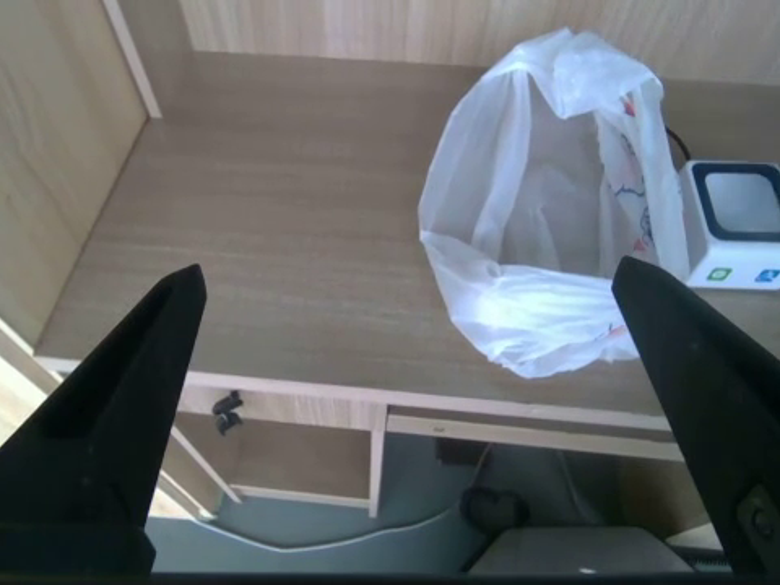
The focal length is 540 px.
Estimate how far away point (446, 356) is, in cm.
47.1
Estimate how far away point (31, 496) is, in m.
0.07
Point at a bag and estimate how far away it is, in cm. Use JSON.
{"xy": [551, 194], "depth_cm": 55.9}
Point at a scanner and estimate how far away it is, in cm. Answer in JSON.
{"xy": [745, 220], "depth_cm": 48.9}
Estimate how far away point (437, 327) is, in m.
0.49
